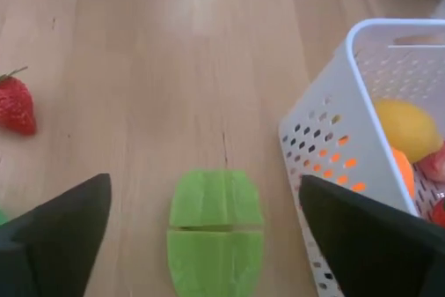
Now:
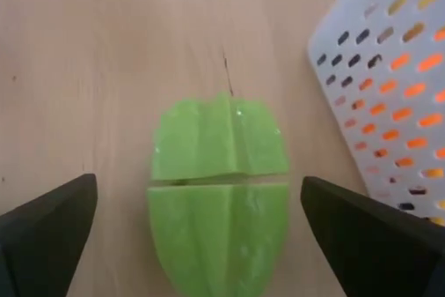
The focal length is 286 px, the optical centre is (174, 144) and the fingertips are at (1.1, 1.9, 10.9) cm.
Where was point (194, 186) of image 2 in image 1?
[199, 231]
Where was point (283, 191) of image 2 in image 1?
[259, 237]
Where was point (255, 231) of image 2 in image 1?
[240, 264]
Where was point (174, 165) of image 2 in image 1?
[185, 216]
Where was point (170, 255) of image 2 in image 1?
[180, 280]
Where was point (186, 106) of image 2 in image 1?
[195, 174]
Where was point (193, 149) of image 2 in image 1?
[198, 206]
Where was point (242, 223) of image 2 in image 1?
[231, 259]
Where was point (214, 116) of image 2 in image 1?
[214, 184]
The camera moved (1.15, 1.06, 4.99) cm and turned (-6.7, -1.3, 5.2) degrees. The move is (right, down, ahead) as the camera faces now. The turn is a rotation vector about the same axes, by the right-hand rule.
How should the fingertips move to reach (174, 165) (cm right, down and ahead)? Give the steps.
Same point in image 1: (185, 216)
Lens distortion: small
With the camera's turn undone = (185, 216) rotated by (6.7, 1.3, -5.2) degrees = (196, 180)
Parallax in x = 196 - 174 = 22 px
Pixels from centre = 196 - 174 = 22 px
Depth = (focal length · move right - pixels from centre · move ahead) / parallax = (286 · 1.15 - 22 · 4.99) / 22 = (328.9 - 109.78) / 22 = 219.12 / 22 = 10.0 cm
Right of the camera = (x - centre x) · depth / focal length = (174 - 174) · 10.0 / 286 = 0.0 cm
Down from the camera = (y - centre y) · depth / focal length = (165 - 144) · 10.0 / 286 = 0.7 cm
Offset = (right, down, depth) - fingertips = (0.0, 0.7, 10.0) - (1.1, 1.9, 10.9) = (-1.1, -1.2, -0.9) cm
Is that point where the fingertips would close? maybe
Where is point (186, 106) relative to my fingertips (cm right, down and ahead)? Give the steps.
Same point in image 1: (195, 174)
Lens distortion: small
With the camera's turn undone = (195, 174) rotated by (6.7, 1.3, -5.2) degrees = (203, 138)
Parallax in y = 138 - 106 = 32 px
Pixels from centre = 138 - 144 = -6 px
Depth = (focal length · move down - pixels from centre · move ahead) / parallax = (286 · 1.06 - (-6) · 4.99) / 32 = (303.16 - (-29.94)) / 32 = 333.1 / 32 = 10.4 cm
Right of the camera = (x - centre x) · depth / focal length = (186 - 174) · 10.4 / 286 = 0.4 cm
Down from the camera = (y - centre y) · depth / focal length = (106 - 144) · 10.4 / 286 = -1.4 cm
Offset = (right, down, depth) - fingertips = (0.4, -1.4, 10.4) - (1.1, 1.9, 10.9) = (-0.7, -3.3, -0.5) cm
Is that point where the fingertips would close? no
